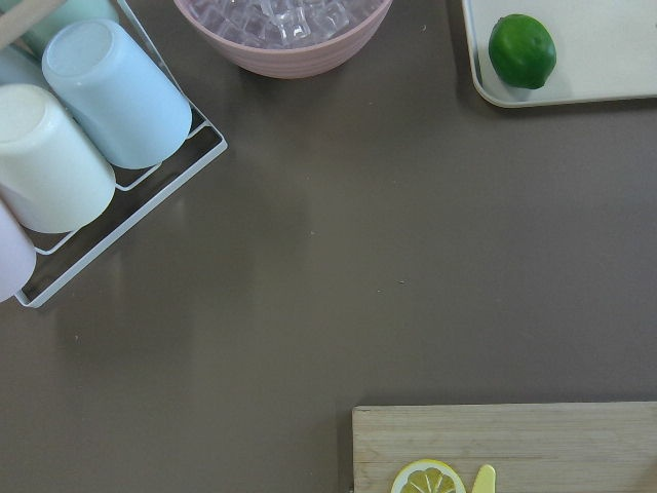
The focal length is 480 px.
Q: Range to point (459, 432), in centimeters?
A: 37.8 centimeters
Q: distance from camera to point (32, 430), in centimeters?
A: 40.0 centimeters
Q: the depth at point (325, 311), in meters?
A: 0.415 meters
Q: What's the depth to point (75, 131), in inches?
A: 12.2 inches
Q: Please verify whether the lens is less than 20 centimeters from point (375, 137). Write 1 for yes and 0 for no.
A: 0
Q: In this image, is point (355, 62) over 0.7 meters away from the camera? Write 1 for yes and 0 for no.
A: 0
